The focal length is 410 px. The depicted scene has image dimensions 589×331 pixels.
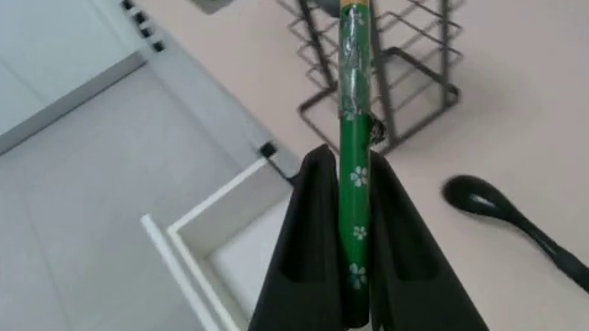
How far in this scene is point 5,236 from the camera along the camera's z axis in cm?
154.0

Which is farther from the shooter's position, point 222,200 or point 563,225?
point 222,200

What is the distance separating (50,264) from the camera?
1415 mm

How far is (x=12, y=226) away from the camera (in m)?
1.553

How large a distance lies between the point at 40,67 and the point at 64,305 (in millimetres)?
895

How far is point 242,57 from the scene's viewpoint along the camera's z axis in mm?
551

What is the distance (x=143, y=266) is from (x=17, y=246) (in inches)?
22.03

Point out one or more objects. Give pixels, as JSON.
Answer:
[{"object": "chopsticks", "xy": [355, 195]}]

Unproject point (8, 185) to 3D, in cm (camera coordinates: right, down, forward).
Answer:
(-113.3, 8.1, 165.9)

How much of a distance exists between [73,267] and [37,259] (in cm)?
16.9

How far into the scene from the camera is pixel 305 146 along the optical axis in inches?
17.29

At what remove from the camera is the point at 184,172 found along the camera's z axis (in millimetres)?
1422

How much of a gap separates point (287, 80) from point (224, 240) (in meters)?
0.423

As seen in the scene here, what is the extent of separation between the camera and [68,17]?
1.512 meters

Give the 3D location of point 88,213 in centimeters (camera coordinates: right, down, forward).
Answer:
(-72.9, 16.9, 147.1)

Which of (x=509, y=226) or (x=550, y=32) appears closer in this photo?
(x=509, y=226)

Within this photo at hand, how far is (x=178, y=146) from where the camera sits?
1492mm

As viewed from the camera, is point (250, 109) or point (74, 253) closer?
point (250, 109)
